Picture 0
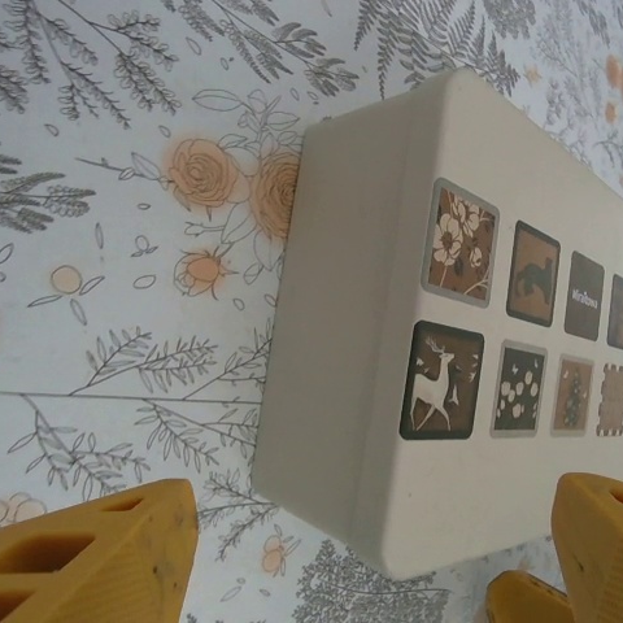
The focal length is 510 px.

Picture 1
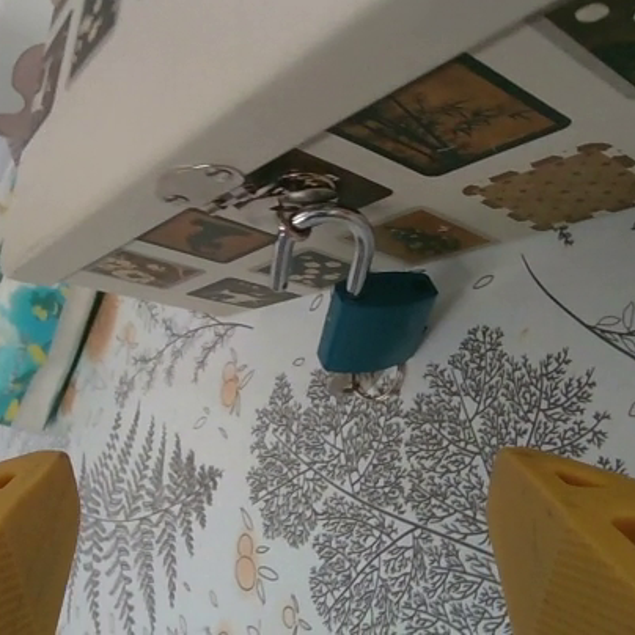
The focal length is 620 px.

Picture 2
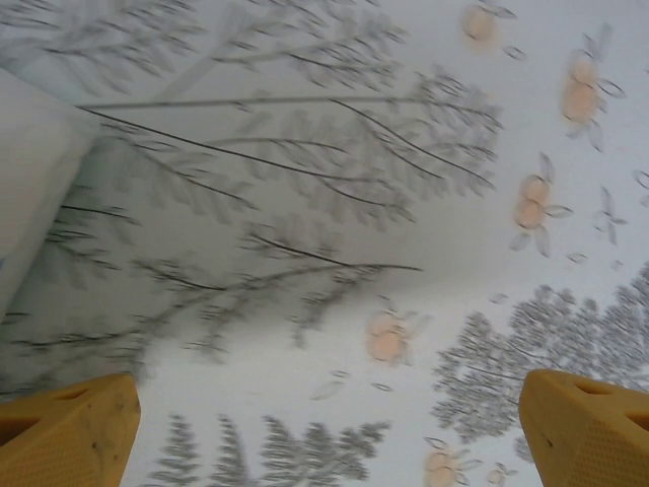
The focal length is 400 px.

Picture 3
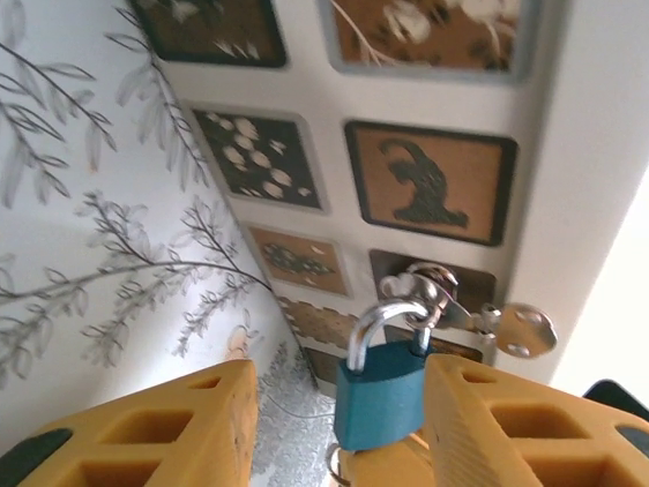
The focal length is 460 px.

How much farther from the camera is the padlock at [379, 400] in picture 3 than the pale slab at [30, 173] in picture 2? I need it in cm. 3.0 cm
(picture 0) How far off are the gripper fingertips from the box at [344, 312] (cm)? 10.2 cm
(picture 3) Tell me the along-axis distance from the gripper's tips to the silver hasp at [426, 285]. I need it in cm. 1.7 cm
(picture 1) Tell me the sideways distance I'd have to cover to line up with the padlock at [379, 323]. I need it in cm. right: 2.3 cm
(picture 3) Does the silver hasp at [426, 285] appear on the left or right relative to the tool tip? right
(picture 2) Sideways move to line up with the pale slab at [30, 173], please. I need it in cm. left: 6.1 cm
